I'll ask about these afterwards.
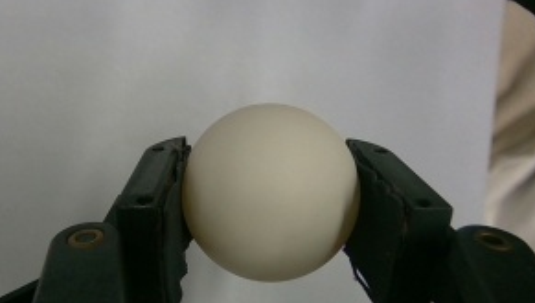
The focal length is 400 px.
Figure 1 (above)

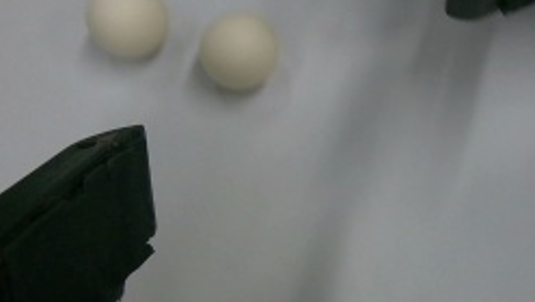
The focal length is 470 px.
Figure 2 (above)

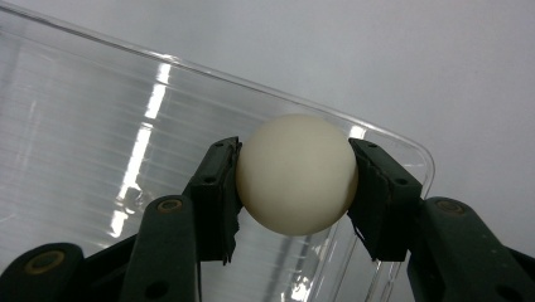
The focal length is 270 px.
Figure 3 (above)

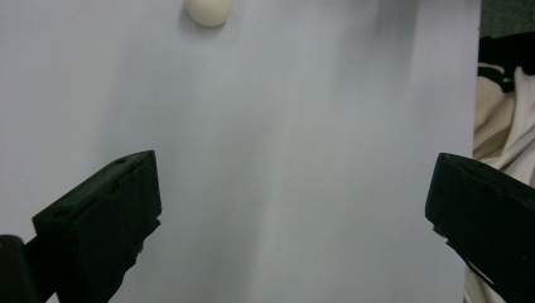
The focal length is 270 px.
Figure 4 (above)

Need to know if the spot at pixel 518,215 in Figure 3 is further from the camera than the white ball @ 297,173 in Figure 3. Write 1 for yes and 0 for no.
1
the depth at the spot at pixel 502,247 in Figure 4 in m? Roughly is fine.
I'd say 0.07 m.
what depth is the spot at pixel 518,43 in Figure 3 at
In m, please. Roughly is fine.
0.18 m.
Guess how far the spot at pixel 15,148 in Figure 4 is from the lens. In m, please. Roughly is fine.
Roughly 0.22 m.
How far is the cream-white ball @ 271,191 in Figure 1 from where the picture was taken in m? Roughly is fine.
It's roughly 0.07 m from the lens.
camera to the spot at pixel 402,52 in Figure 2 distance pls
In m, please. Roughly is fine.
Around 0.26 m.
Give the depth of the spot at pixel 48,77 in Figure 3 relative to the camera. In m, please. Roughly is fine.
Roughly 0.17 m.
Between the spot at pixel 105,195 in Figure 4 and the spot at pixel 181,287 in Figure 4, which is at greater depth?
The spot at pixel 181,287 in Figure 4 is further away.
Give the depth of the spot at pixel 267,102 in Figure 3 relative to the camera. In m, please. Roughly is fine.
Approximately 0.18 m.
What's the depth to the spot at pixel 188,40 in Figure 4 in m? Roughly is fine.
It's about 0.25 m away.
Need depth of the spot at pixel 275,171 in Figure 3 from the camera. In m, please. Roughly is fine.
About 0.07 m from the camera.
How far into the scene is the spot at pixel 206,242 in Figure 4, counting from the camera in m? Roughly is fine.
The spot at pixel 206,242 in Figure 4 sits about 0.22 m away.
